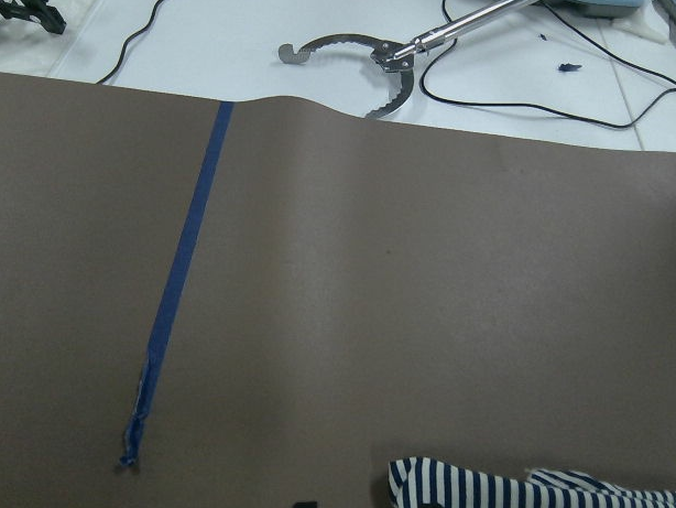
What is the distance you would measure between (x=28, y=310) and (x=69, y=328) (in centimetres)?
2.6

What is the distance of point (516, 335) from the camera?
0.968 feet

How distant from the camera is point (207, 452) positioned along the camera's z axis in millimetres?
243

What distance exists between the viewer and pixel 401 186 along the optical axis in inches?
13.70

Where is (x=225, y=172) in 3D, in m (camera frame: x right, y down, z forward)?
(-0.075, -0.054, 0.339)

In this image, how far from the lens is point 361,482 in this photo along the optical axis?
0.243 m

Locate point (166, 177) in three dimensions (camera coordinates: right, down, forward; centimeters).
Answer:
(-11.1, -4.9, 33.2)

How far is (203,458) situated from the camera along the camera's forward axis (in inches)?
9.50

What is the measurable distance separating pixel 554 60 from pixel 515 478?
0.540 meters

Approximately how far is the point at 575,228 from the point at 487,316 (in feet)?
0.326

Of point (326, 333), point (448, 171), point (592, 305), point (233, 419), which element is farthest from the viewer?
point (448, 171)

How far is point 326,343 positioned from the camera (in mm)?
280

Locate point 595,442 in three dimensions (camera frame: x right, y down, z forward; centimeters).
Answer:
(13.3, 9.8, 26.6)

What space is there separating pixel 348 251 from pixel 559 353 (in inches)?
5.30

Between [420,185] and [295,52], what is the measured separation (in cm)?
29.8

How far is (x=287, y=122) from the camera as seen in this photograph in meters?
0.368

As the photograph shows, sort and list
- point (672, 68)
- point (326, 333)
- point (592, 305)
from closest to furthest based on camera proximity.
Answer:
1. point (326, 333)
2. point (592, 305)
3. point (672, 68)

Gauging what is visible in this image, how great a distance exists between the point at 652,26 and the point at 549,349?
600 millimetres

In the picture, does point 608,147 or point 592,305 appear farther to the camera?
point 608,147

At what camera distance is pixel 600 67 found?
627mm

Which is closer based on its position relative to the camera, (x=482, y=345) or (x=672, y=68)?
(x=482, y=345)

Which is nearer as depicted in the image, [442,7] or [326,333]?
[326,333]

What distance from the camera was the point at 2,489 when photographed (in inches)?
8.86
